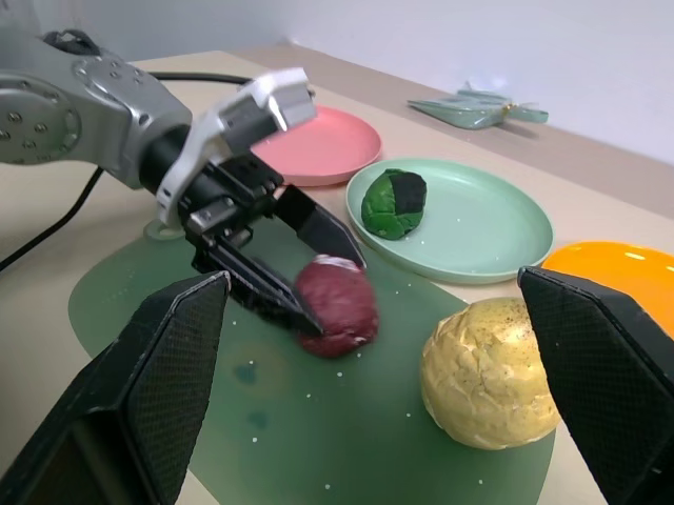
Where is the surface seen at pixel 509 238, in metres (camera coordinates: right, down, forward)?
(0.163, -0.012, 0.382)

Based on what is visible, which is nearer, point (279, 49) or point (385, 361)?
point (385, 361)

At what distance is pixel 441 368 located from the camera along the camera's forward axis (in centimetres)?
20.5

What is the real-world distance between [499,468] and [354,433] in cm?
7.9

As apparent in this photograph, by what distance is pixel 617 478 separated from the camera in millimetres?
67

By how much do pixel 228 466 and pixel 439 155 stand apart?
1.447ft

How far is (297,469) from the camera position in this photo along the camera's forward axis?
208 mm

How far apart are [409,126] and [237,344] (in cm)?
44.6

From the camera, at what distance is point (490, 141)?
59.3 cm

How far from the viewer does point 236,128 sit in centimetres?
20.7

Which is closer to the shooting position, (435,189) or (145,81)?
(145,81)

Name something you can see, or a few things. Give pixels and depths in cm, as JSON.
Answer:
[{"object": "mint green plate", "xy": [496, 226], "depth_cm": 39.9}, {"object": "maroon toy", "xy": [337, 306], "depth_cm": 24.0}, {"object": "dark green toy", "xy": [393, 203], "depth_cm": 34.4}, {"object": "pale yellow knobbly toy", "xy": [490, 368], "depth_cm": 18.8}]

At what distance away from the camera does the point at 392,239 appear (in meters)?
0.364

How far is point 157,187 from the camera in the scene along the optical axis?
0.244 m

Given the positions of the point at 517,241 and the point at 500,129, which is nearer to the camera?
the point at 517,241

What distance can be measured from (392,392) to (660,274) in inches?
11.32

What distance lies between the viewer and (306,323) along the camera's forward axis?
0.772 ft

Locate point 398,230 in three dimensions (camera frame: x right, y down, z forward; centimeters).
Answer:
(5.7, -1.8, 35.7)
